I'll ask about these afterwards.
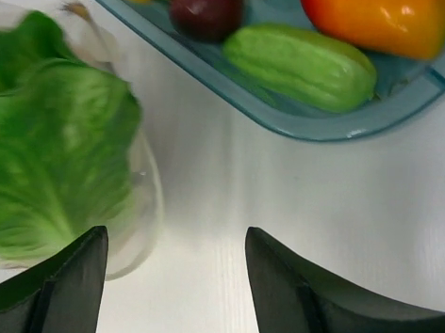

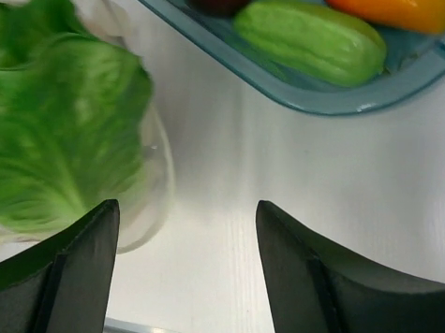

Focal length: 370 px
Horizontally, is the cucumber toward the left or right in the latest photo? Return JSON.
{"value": "right"}

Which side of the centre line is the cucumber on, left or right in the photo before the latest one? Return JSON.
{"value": "right"}

